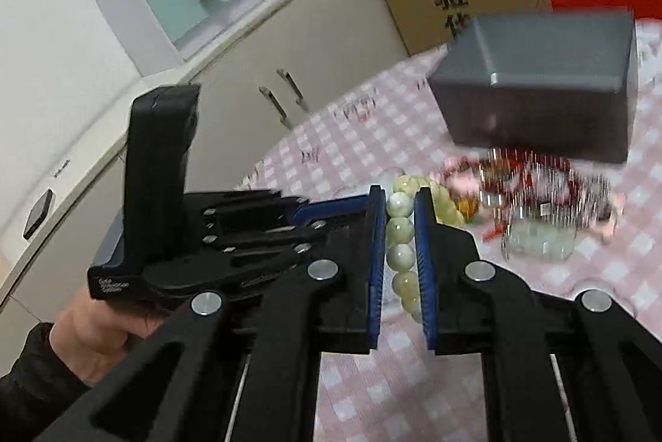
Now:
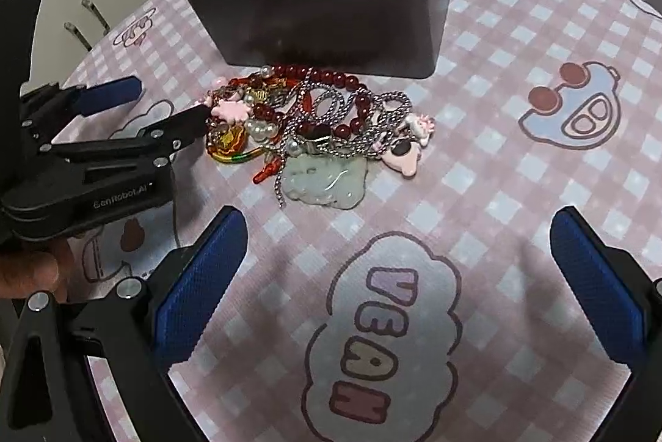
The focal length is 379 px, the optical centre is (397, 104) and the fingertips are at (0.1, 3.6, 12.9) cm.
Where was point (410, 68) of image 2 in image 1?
[608, 157]
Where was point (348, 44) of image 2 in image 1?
[560, 137]
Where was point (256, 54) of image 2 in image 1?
[483, 139]
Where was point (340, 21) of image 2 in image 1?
[560, 121]
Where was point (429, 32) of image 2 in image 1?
[626, 131]
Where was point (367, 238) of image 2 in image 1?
[572, 283]
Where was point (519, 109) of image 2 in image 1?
out of view
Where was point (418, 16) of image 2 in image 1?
[621, 120]
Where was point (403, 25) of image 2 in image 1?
[609, 126]
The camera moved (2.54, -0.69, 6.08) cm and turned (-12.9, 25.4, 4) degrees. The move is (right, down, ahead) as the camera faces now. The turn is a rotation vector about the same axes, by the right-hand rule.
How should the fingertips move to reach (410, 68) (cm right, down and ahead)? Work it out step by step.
In image 1: (608, 157)
Lens distortion: too large to triangulate
Depth ≈ 19.8 cm
Right of the camera = (x − centre x) × depth / focal length = (410 − 397) × 19.8 / 379 = 0.7 cm
Down from the camera = (y − centre y) × depth / focal length = (68 − 104) × 19.8 / 379 = -1.9 cm
Offset = (right, down, depth) − fingertips = (0.7, -1.9, 19.8) − (0.1, 3.6, 12.9) = (0.6, -5.5, 6.9) cm
Between the fingers? no
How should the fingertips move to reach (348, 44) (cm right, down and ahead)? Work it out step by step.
In image 1: (560, 137)
Lens distortion: too large to triangulate
Depth ≈ 19.4 cm
Right of the camera = (x − centre x) × depth / focal length = (348 − 397) × 19.4 / 379 = -2.5 cm
Down from the camera = (y − centre y) × depth / focal length = (44 − 104) × 19.4 / 379 = -3.1 cm
Offset = (right, down, depth) − fingertips = (-2.5, -3.1, 19.4) − (0.1, 3.6, 12.9) = (-2.6, -6.7, 6.5) cm
Between the fingers? no
